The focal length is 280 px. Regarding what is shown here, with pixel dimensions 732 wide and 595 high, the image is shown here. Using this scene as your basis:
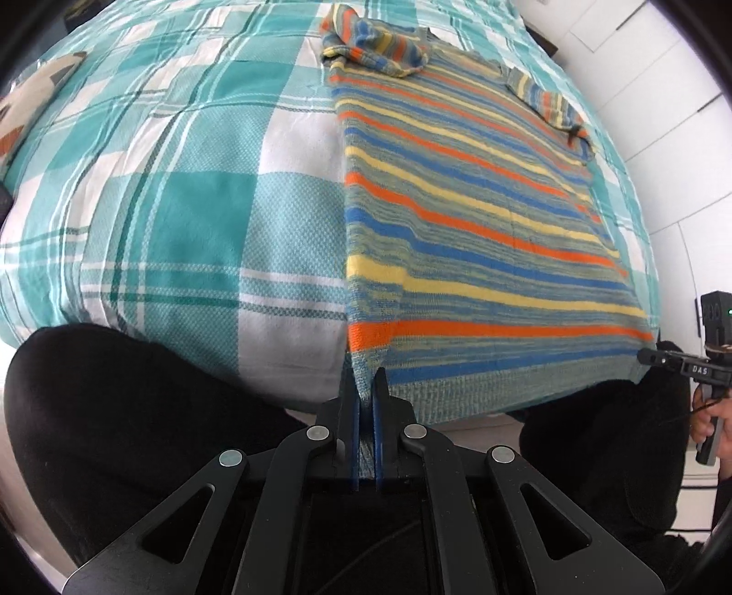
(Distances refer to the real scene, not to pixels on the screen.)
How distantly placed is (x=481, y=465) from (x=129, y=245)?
0.734 ft

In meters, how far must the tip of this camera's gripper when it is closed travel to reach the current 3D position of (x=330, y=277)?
0.073

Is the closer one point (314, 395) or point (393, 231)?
point (393, 231)

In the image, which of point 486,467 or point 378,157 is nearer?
point 486,467

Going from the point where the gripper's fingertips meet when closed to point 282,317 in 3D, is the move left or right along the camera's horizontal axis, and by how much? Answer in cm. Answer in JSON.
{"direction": "left", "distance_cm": 5.1}

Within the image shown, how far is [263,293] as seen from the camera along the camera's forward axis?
170 millimetres

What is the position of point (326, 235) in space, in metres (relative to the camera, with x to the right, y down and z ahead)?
(-0.023, -0.044, 0.177)

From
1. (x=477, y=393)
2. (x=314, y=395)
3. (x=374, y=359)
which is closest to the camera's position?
(x=374, y=359)

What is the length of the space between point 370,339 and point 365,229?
0.201 ft

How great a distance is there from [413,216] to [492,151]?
0.156 metres

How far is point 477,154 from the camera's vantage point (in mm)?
232

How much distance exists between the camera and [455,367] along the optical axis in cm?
16.0

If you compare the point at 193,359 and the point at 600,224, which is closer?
the point at 193,359

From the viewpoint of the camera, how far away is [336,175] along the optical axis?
0.186 m

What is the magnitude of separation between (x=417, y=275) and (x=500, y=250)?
88 mm

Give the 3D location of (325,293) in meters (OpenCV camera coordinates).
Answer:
(-0.024, -0.007, 0.179)

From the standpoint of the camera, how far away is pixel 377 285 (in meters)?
0.143

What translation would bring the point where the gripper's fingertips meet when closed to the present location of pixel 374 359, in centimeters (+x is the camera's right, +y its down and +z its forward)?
(0.5, -1.1, -0.9)

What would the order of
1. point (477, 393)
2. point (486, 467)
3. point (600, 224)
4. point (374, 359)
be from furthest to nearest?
1. point (600, 224)
2. point (477, 393)
3. point (374, 359)
4. point (486, 467)

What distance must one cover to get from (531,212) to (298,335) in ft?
0.795

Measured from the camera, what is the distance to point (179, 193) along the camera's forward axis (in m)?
0.156

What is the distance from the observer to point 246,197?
169 millimetres

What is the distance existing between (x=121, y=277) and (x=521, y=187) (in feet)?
1.172

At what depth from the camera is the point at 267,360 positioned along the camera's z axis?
184 millimetres

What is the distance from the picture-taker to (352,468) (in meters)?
0.070

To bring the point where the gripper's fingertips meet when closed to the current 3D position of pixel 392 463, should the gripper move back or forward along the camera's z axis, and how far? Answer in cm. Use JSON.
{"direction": "back", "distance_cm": 6.1}

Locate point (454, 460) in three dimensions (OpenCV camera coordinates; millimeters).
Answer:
(25, 42, 65)
